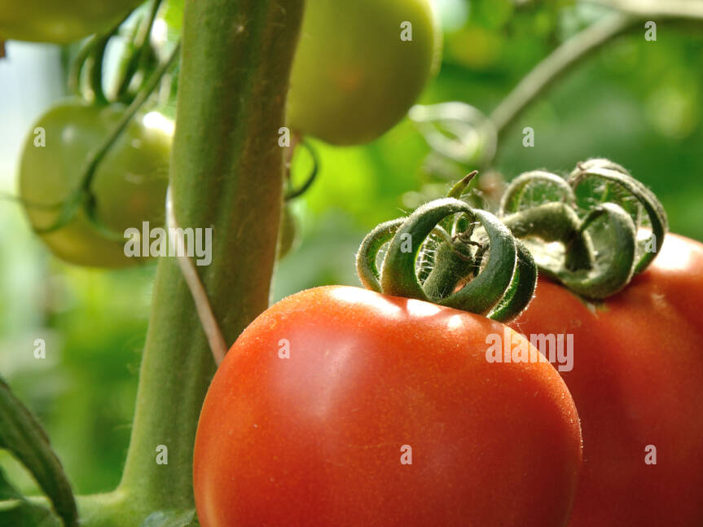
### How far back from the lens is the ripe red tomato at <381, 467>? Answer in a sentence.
The ripe red tomato at <381, 467> has a depth from the camera of 9.8 inches.

